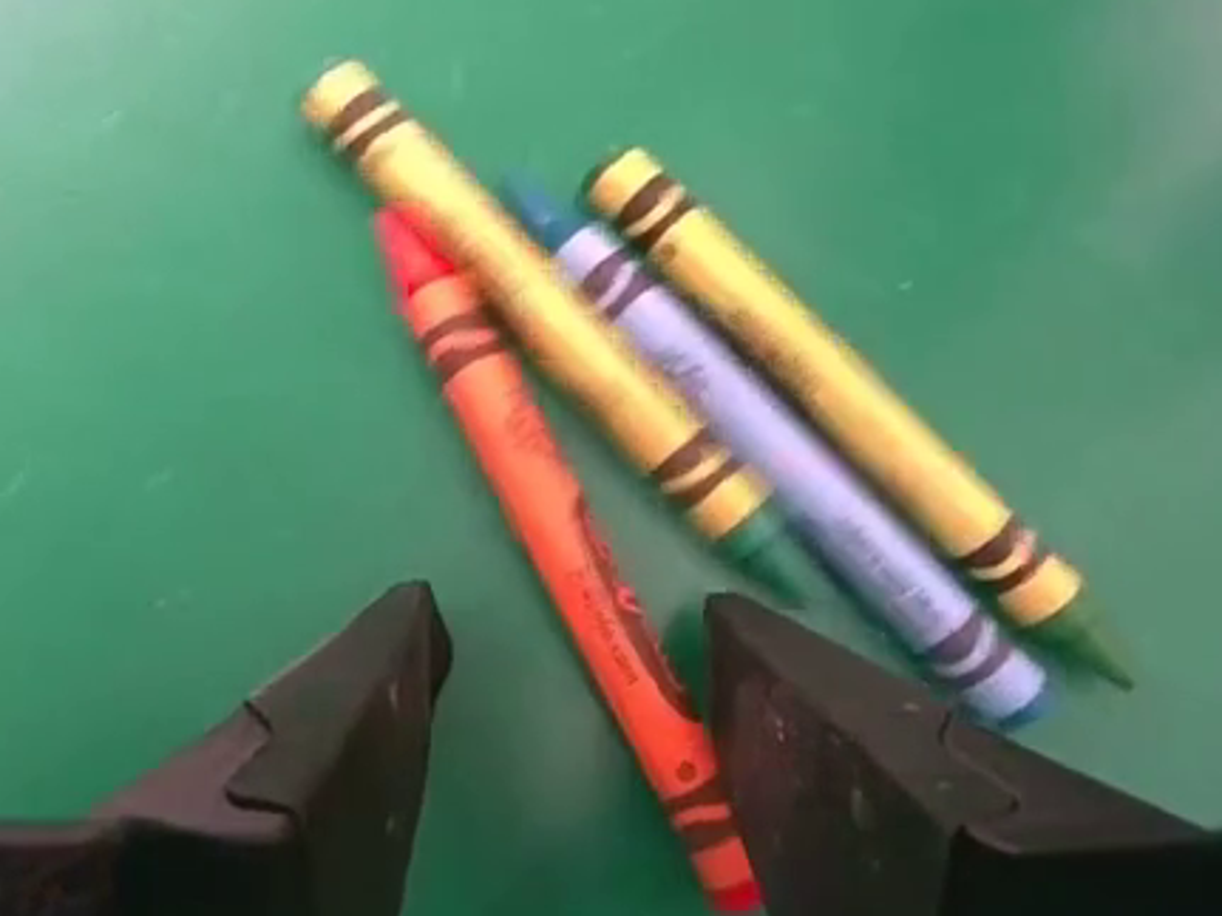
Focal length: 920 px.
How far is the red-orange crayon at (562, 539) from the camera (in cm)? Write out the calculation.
True size ≈ 9.0 cm
Opposite edges: (395, 209), (749, 910)
Apparent size = √((749 - 395)² + (910 - 209)²) = 785 px
Depth = focal length · true size / apparent size = 920 · 9.0 / 785 = 10.5 cm
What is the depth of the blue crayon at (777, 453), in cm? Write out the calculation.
True size ≈ 8.8 cm
Opposite edges: (517, 182), (1031, 718)
Apparent size = √((1031 - 517)² + (718 - 182)²) = 743 px
Depth = focal length · true size / apparent size = 920 · 8.8 / 743 = 10.9 cm
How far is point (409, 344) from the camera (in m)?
0.113
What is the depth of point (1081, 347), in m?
0.120
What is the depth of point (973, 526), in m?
0.107
